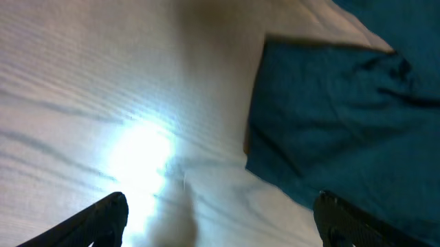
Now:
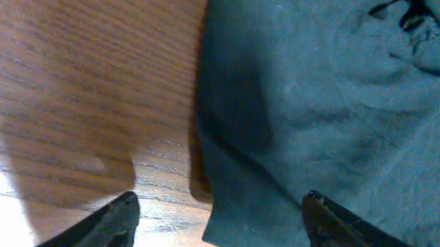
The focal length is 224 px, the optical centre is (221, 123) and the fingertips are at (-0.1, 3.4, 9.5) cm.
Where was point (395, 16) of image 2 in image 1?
[386, 67]
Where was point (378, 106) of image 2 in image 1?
[364, 122]
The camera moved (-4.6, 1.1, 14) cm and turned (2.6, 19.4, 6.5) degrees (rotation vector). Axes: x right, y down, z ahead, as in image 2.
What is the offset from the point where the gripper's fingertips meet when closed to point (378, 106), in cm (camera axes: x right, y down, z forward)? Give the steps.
Match in image 1: (364, 122)
Lens distortion: small
Without the rotation = (364, 122) rotated by (-2.6, -19.4, -6.5) degrees = (273, 122)
Shift in x = 273 − 378 = -105 px
Pixels from centre = 273 − 221 = 52 px
Depth = (focal length × move right − pixels from centre × move ahead) ÷ shift = (224 × (-4.6) − 52 × 14) ÷ (-105) = (-1030.4 − 728) ÷ (-105) = -1758.4 ÷ (-105) = 16.7 cm
Right of the camera = (x − centre x) × depth ÷ focal length = (378 − 221) × 16.7 ÷ 224 = 11.7 cm
Down from the camera = (y − centre y) × depth ÷ focal length = (106 − 123) × 16.7 ÷ 224 = -1.3 cm
From the fingertips = (right, down, depth) − fingertips = (11.7, -1.3, 16.7) − (-0.1, 3.4, 9.5) = (11.8, -4.7, 7.2) cm
If I closed now, would that point be between the fingertips? no
